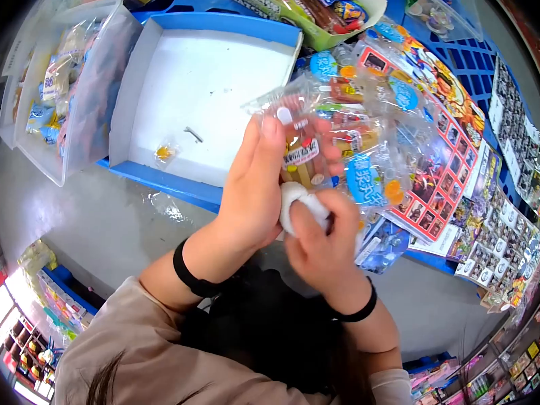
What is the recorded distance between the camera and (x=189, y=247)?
199mm

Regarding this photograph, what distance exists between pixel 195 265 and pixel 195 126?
0.23 metres

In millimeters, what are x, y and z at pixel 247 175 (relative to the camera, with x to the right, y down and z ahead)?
(-16, -19, 145)

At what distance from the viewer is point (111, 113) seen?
24.6 cm

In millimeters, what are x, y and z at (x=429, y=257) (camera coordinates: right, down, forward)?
(413, 139, 405)

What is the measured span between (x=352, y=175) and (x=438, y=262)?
0.47 meters

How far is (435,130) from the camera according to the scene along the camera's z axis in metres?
0.26

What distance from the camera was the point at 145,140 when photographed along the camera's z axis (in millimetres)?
317

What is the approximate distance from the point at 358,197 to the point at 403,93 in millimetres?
137

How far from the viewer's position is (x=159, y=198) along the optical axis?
503 mm

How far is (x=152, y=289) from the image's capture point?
215 mm

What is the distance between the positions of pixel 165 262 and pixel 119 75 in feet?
1.03

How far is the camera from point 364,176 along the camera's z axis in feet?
0.70

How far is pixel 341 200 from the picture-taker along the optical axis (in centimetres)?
16.1

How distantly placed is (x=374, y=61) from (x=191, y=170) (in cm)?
35.4

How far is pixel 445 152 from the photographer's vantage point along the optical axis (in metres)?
0.27

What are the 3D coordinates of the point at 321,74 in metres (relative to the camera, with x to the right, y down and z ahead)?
(0.070, -0.178, 0.242)

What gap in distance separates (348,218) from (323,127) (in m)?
0.07
